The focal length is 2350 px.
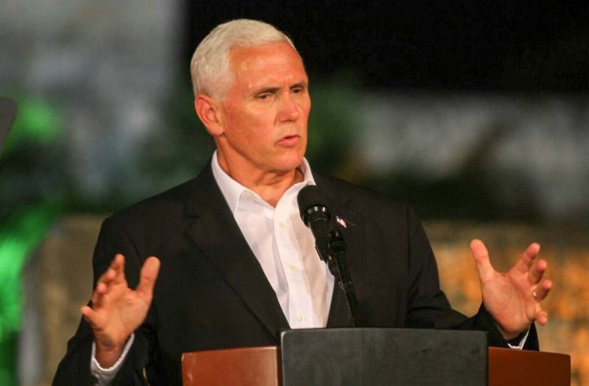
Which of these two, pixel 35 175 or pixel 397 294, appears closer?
pixel 397 294

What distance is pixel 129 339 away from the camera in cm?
491

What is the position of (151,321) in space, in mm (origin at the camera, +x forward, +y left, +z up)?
(5598, 341, -307)

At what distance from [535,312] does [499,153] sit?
4.96m

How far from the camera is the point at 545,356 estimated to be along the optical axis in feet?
14.8

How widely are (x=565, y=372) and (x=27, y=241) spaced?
14.6 ft

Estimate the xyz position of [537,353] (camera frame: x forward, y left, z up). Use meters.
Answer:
(4.52, -0.47, -0.31)

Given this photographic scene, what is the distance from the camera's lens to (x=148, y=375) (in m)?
5.72

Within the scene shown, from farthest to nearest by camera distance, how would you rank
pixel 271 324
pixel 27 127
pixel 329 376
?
1. pixel 27 127
2. pixel 271 324
3. pixel 329 376

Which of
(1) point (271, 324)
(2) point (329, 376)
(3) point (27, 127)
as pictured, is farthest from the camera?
(3) point (27, 127)

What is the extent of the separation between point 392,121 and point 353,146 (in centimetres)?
21

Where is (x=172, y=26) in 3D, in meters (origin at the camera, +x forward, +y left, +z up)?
(9.22, 0.48, 0.65)

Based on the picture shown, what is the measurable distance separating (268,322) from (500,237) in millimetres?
4088

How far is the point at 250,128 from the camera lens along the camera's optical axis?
5937 mm

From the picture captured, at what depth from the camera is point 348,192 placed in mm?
6203

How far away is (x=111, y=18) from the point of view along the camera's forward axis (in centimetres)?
921

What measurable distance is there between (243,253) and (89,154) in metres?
3.54

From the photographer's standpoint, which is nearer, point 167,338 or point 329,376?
point 329,376

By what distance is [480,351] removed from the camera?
4.27 meters

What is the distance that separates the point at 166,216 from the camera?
5875 millimetres

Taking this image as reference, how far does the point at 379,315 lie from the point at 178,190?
2.39 ft

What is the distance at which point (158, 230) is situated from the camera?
580 cm

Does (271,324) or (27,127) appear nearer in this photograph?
(271,324)
